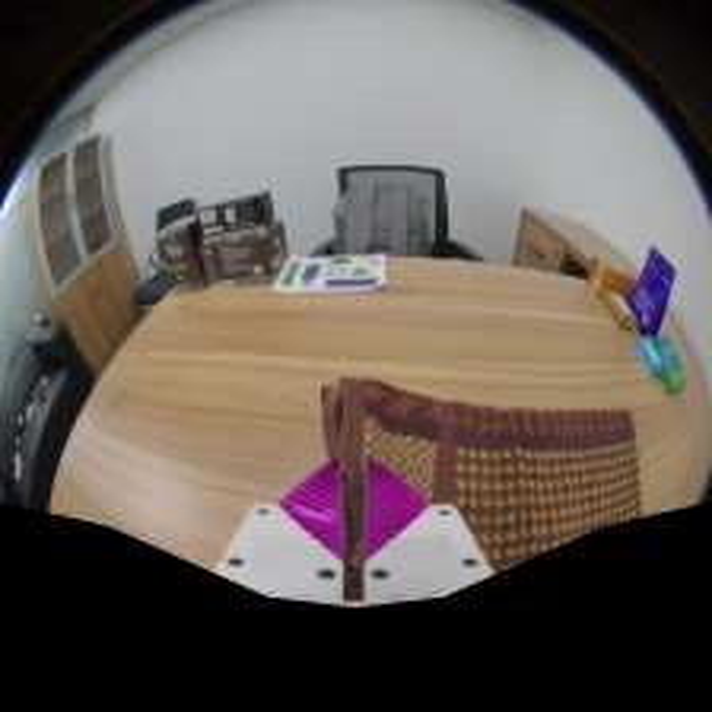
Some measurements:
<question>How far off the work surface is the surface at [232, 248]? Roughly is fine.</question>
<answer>0.08 m</answer>
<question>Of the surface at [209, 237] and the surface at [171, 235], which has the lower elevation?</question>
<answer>The surface at [209, 237]</answer>
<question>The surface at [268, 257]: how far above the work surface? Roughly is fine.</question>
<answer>0.05 m</answer>
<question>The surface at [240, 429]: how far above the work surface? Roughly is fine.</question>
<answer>0.00 m</answer>
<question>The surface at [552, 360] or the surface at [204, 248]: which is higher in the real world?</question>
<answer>The surface at [204, 248]</answer>
